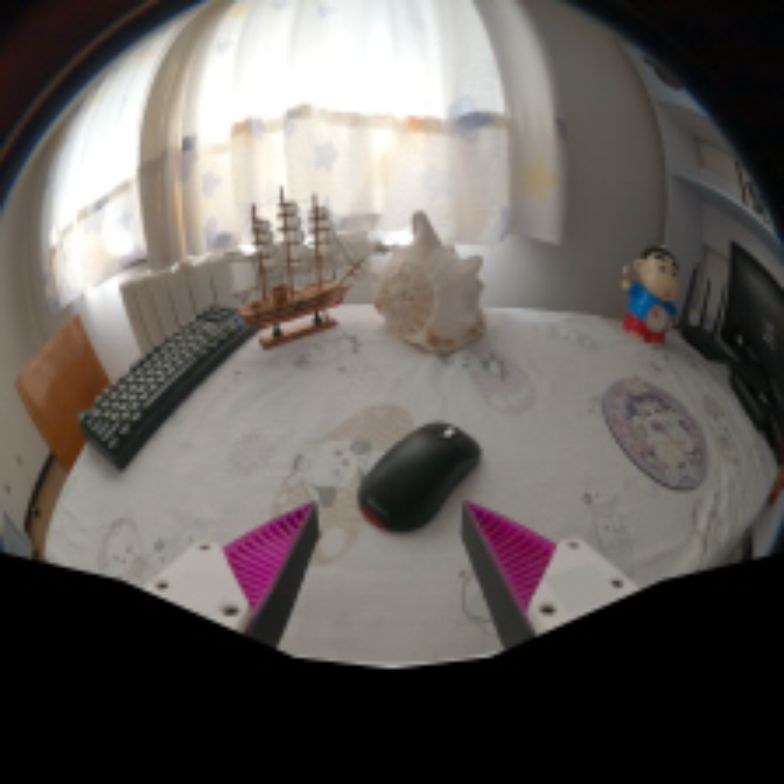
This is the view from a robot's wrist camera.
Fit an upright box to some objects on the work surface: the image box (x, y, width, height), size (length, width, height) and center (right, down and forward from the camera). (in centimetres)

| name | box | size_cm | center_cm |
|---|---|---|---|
| black computer mouse | [357, 424, 123, 108] | [10.9, 6.2, 3.0] | [2.3, 7.2, 25.4] |

